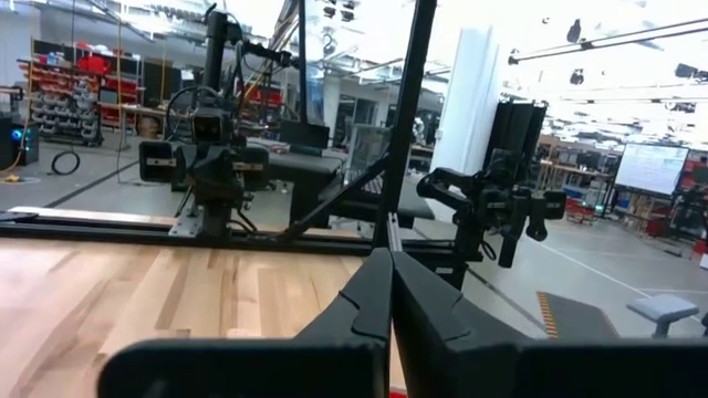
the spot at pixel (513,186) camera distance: 0.82 metres
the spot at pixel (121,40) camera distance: 3.96 metres
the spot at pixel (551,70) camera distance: 4.37 metres
